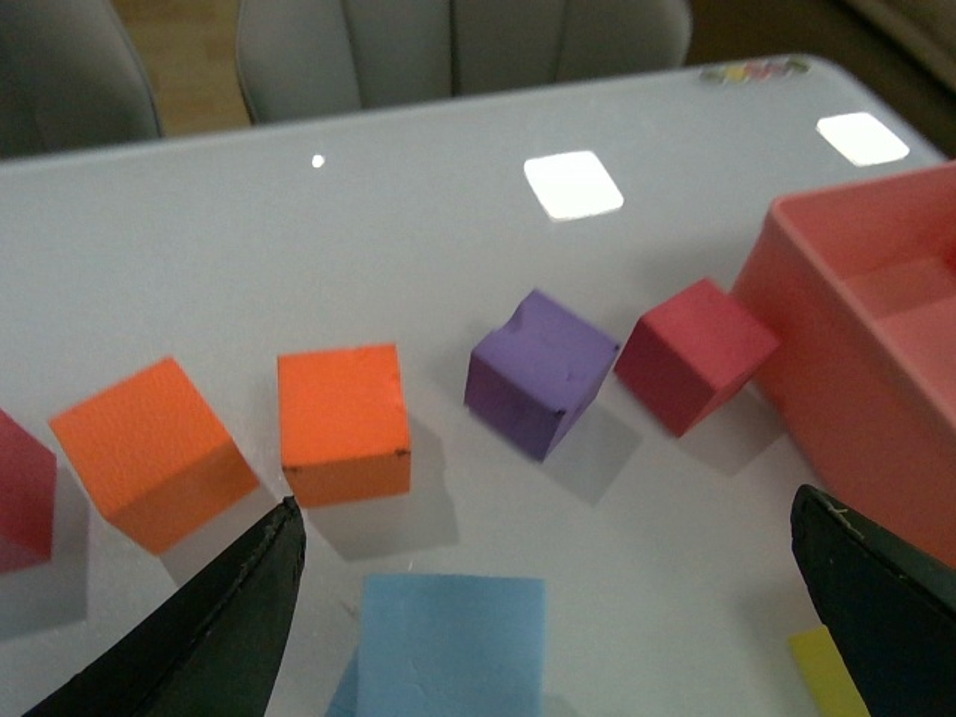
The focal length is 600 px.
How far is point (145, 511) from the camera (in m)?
0.261
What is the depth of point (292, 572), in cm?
9.4
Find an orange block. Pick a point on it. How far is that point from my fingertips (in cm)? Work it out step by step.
Where the fingertips would meet: at (530, 493), depth ~ 10.2 cm
Orange block: at (345, 424), depth ~ 27.9 cm
Forward = object depth - fingertip depth = 27.9 - 10.2 = 17.7 cm
Right of the fingertips ~ -7.1 cm
Down from the fingertips ~ 0.6 cm
Straight-line distance = sqrt(forward**2 + right**2 + down**2) = sqrt(17.7**2 + (-7.1)**2 + 0.6**2) = 19.1 cm
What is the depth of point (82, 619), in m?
0.281
